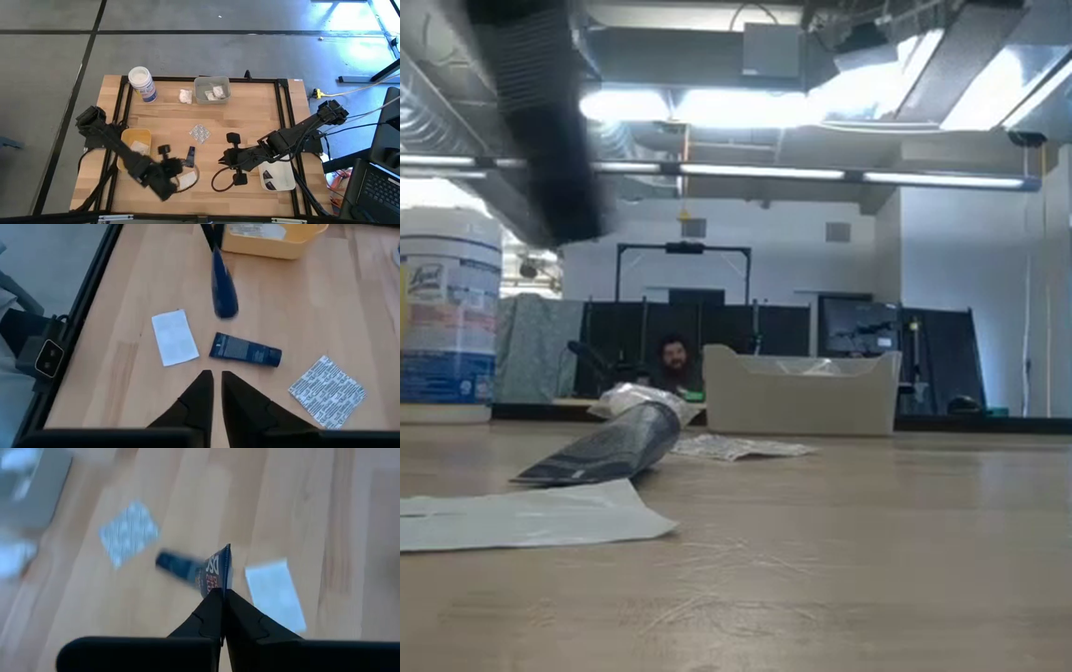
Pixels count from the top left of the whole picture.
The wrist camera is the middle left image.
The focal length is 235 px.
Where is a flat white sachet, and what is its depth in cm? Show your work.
Position in the image: (174, 337)
Edges: (156, 342), (191, 333)
Span in the image = sqrt((191 - 156)^2 + (342 - 333)^2) = 36 px
Physical span: about 5.6 cm
Depth = focal length * physical span / span in the image = 235 * 5.6 / 36 = 36.6 cm
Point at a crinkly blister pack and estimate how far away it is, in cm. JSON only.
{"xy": [327, 392], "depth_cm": 34.8}
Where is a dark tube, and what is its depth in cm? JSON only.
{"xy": [245, 350], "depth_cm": 35.0}
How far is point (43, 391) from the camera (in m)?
0.319
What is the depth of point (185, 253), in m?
0.453
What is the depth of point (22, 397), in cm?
40.8
